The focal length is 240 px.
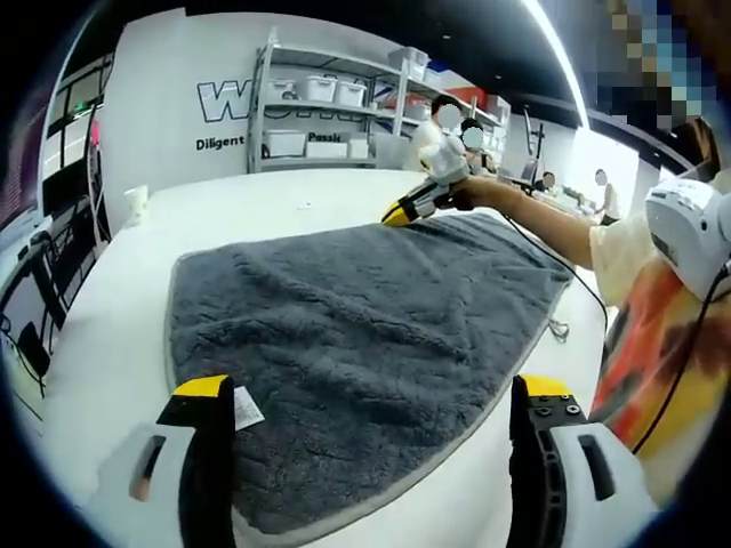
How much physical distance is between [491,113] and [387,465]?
558.9 centimetres

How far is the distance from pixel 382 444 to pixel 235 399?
0.10 metres

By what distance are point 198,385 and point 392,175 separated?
116.9 cm

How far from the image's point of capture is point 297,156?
2135mm

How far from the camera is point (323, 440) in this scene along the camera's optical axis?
0.12 meters

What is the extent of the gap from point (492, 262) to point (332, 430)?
0.34 metres

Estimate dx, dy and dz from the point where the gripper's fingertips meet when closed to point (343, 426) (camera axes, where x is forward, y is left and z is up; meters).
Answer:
(0.002, 0.014, -0.044)

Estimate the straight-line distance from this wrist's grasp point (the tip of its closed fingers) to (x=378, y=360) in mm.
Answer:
57

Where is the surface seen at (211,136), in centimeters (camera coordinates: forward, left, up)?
(179.4, 162.3, 139.6)

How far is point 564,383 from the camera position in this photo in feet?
0.52

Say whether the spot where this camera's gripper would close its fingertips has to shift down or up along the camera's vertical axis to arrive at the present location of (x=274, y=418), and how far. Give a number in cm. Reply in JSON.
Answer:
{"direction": "down", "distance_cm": 4.0}

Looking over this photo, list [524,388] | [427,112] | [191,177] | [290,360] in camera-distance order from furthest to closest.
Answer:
1. [427,112]
2. [191,177]
3. [290,360]
4. [524,388]

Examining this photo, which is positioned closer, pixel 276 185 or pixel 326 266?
pixel 326 266

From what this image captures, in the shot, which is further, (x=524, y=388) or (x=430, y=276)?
(x=430, y=276)

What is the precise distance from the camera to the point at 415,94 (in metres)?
2.80

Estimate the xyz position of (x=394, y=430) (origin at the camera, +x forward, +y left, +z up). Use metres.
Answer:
(0.127, -0.015, -0.098)

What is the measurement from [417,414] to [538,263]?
1.315ft

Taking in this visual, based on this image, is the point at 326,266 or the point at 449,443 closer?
the point at 449,443

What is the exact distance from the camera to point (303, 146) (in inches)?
84.85

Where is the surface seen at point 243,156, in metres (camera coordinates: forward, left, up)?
(2.132, 1.358, 1.242)

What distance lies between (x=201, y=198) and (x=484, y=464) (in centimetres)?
79.3

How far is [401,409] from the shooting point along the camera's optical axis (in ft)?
0.46

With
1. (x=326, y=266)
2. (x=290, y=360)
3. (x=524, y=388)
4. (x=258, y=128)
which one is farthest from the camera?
(x=258, y=128)

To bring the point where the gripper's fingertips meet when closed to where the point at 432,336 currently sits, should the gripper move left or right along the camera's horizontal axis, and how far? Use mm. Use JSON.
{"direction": "right", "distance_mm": 58}

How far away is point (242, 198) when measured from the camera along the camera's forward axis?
553 millimetres

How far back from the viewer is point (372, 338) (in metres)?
0.20

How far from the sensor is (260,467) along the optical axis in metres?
0.09
